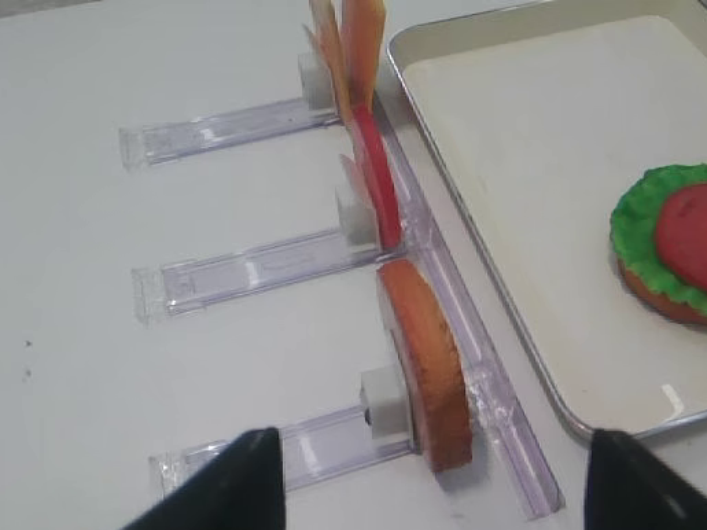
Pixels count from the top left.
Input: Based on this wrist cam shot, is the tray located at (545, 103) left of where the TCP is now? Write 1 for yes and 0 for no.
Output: 0
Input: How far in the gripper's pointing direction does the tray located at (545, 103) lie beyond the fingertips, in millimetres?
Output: Roughly 408 millimetres
